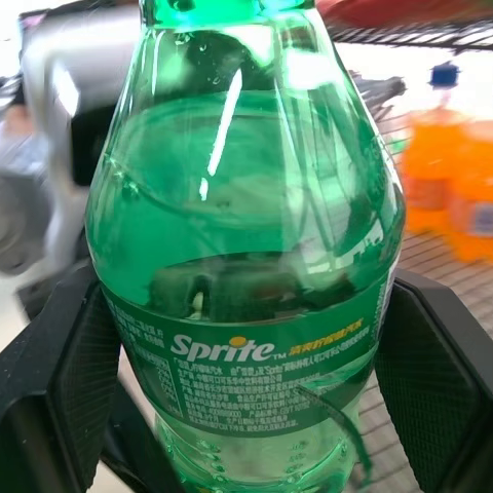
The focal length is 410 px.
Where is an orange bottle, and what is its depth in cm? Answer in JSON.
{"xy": [430, 156], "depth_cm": 35.9}
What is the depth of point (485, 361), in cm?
6.1
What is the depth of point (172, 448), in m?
0.092
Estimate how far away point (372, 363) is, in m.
0.075
